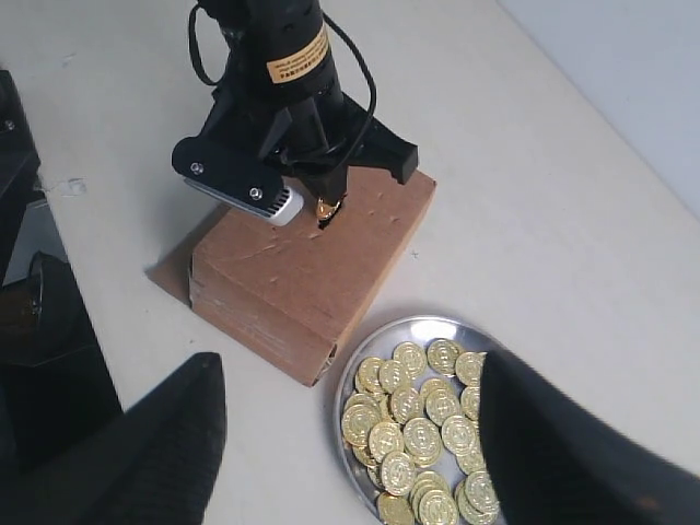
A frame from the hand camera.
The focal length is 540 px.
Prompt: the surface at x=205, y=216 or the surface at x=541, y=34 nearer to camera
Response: The surface at x=205, y=216

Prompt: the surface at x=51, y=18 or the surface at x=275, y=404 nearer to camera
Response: The surface at x=275, y=404

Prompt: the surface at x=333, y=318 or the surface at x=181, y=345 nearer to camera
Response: The surface at x=333, y=318

